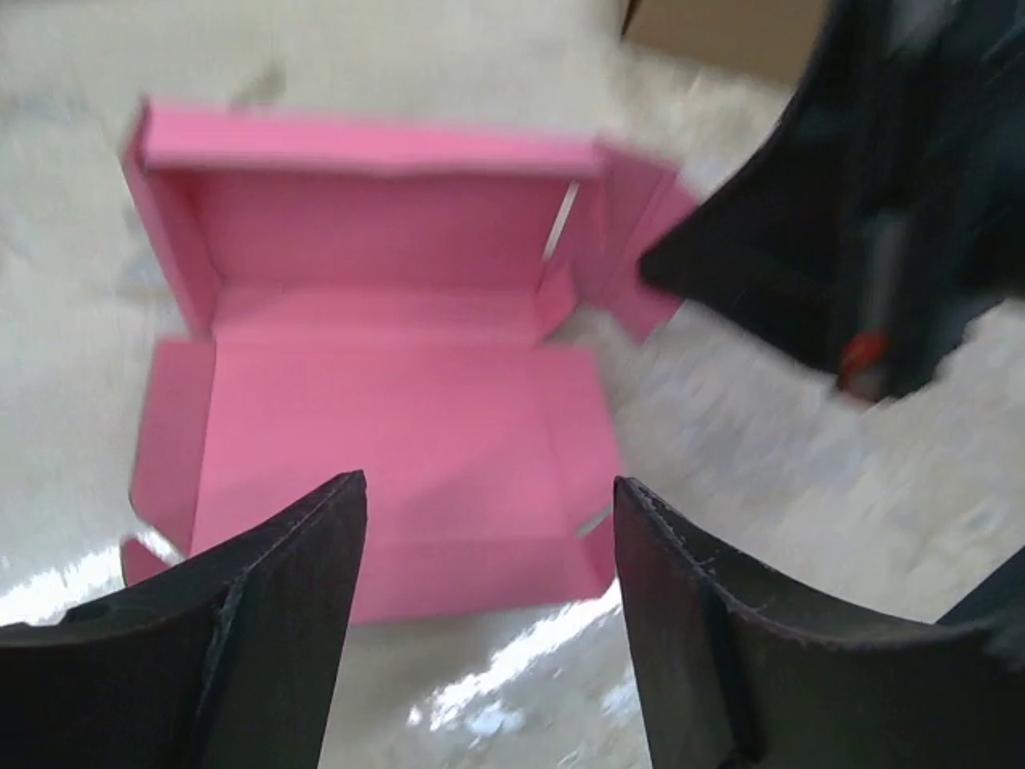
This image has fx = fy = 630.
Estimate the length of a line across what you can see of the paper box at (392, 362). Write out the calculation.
Actual span ≈ 14.3 cm
Edge pixels: (370, 620), (413, 128)
Apparent span = √((413 - 370)² + (620 - 128)²) = 494 px
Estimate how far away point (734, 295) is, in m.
0.19
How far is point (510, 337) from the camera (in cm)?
24.7
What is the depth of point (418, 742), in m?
0.21
